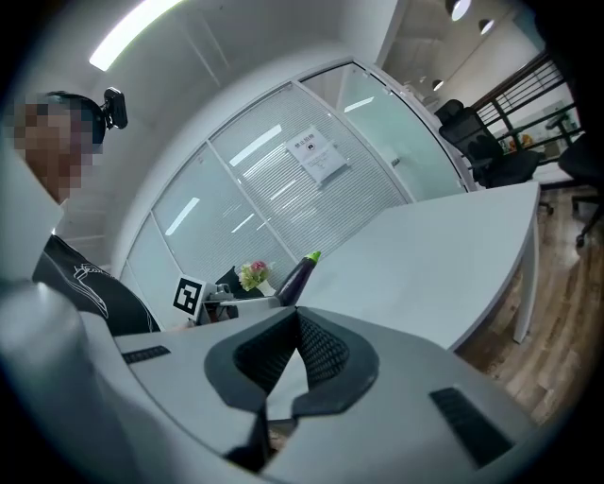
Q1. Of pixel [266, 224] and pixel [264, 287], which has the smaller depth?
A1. pixel [264, 287]

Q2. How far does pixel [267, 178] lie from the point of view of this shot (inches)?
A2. 46

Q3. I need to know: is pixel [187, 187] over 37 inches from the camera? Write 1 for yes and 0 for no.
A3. 1

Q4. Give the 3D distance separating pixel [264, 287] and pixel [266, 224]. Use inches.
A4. 27

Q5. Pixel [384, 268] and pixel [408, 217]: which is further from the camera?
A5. pixel [408, 217]

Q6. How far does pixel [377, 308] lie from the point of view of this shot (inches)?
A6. 13

